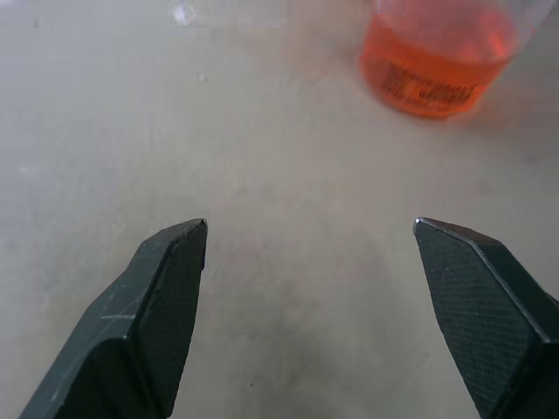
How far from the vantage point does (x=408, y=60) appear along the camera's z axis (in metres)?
0.16

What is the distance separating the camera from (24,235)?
0.12m

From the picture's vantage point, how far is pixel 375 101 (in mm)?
176

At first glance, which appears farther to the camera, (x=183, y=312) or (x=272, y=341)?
(x=272, y=341)

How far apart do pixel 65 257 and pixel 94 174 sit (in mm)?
37

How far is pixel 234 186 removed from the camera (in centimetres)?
14.2

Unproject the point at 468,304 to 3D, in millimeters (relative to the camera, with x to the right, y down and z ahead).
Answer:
(41, 21, 74)

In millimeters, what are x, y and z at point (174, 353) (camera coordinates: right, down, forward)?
(-21, 29, 69)

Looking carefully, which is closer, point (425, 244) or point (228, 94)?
point (425, 244)

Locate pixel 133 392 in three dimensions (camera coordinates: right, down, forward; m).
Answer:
(-0.026, 0.033, 0.061)

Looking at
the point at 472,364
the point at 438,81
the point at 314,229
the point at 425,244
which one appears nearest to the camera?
the point at 472,364

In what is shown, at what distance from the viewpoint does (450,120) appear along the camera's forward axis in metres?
0.17

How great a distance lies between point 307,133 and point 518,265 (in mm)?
110

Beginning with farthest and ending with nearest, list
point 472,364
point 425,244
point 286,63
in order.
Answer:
point 286,63 > point 425,244 > point 472,364

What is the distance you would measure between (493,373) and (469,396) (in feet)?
0.12

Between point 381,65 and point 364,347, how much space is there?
0.430 feet

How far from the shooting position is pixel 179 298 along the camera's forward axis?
2.94 inches

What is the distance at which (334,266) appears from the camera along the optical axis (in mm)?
124

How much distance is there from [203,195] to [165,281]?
0.07 metres

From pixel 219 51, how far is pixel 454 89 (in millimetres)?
121

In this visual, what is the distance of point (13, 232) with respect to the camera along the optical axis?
0.12m

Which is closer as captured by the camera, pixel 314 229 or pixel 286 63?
pixel 314 229

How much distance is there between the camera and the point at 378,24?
0.16m
